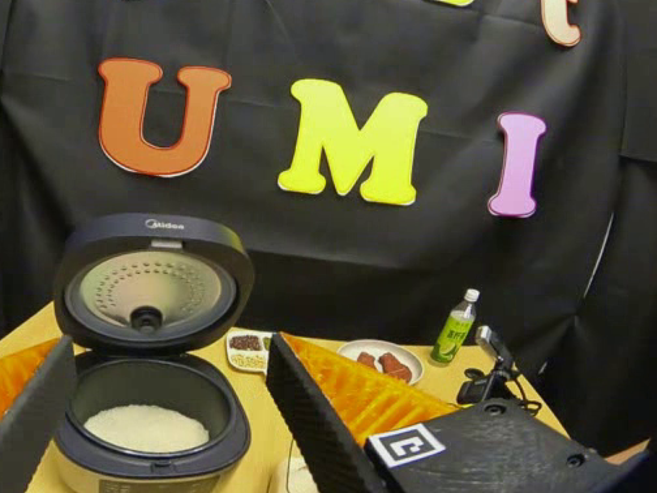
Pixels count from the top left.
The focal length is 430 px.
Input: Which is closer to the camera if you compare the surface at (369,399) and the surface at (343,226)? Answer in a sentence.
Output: Between the surface at (343,226) and the surface at (369,399), the nearer to the camera turns out to be the surface at (369,399).
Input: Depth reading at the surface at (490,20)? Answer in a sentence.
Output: The range from the camera to the surface at (490,20) is 35.8 inches.
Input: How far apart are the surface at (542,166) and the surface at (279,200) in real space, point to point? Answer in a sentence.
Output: The estimated distance from the surface at (279,200) to the surface at (542,166) is 27.6 inches.
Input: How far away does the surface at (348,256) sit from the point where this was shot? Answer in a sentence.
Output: The camera sees the surface at (348,256) at a depth of 40.0 inches.
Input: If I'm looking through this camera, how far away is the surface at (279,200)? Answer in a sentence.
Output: The surface at (279,200) has a depth from the camera of 37.7 inches.
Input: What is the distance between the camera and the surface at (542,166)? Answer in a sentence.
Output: The surface at (542,166) lies at roughly 38.8 inches from the camera.
